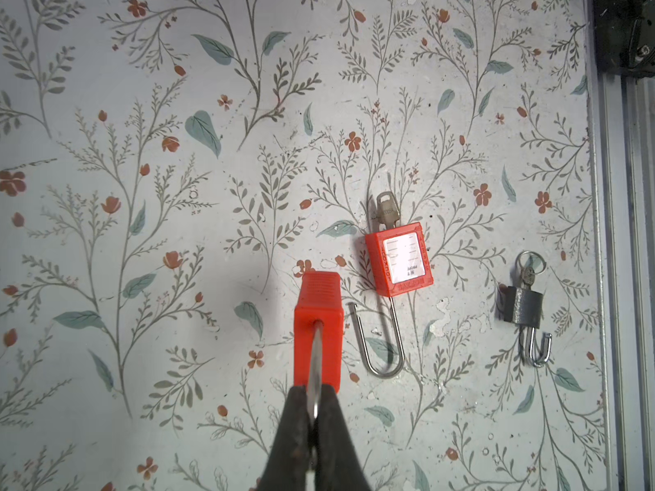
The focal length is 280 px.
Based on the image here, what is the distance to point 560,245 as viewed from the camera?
26.7 cm

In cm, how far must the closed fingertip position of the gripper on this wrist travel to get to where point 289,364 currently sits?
11.4

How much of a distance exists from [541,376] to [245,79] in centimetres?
33.9

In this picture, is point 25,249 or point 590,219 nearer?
point 25,249

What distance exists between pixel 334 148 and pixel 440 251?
11.9 cm

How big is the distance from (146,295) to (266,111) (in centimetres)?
15.2

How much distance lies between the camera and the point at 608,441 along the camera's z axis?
0.872 ft

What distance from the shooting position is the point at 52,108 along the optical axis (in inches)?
6.87

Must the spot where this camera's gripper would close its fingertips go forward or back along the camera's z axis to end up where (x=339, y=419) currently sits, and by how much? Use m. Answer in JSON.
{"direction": "back", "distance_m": 0.018}

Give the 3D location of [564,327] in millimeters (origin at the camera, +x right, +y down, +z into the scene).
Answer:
(212, 69, 262)

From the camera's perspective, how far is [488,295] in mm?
245

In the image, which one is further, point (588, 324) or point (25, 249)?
point (588, 324)

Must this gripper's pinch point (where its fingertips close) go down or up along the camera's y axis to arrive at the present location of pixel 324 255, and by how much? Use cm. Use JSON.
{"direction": "up", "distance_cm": 4.2}

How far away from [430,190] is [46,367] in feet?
0.982

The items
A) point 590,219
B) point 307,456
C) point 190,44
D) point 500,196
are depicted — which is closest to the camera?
point 307,456

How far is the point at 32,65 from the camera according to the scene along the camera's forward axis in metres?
0.173

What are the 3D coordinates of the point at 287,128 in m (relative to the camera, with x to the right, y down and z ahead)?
(-0.032, -0.086, 0.212)

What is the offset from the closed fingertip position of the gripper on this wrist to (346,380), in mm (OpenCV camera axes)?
(20, 46, 117)

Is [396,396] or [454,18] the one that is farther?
[454,18]

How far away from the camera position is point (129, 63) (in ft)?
0.616

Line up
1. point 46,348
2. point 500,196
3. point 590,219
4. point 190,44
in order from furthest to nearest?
1. point 590,219
2. point 500,196
3. point 190,44
4. point 46,348

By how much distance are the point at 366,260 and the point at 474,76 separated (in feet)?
0.620

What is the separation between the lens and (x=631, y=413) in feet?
0.893

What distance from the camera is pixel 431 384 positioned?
228 mm

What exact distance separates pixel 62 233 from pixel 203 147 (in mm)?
106

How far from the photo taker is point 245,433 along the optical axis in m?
0.191

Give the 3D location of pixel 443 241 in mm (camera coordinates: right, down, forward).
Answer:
(96, -4, 239)
